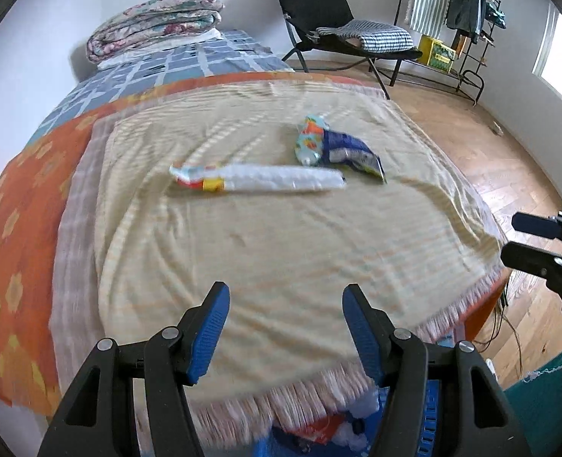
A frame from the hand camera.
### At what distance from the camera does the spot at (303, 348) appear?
16.6 cm

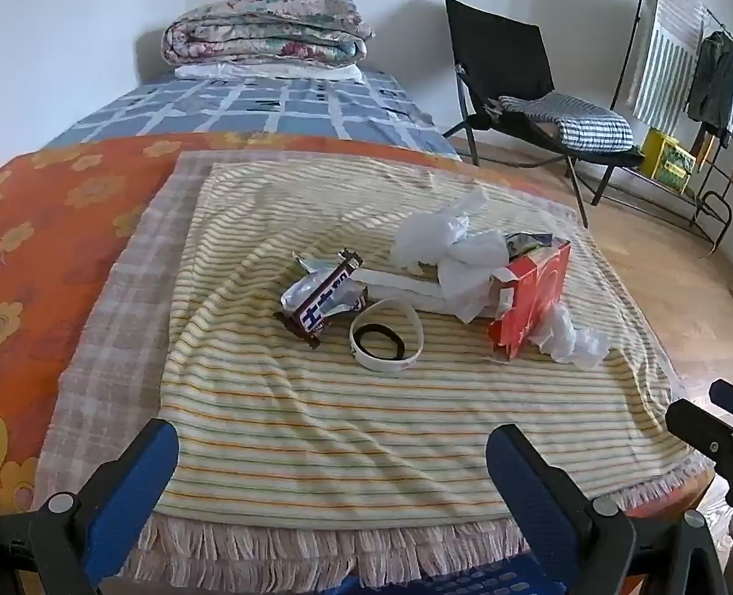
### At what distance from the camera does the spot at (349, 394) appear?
25.2 cm

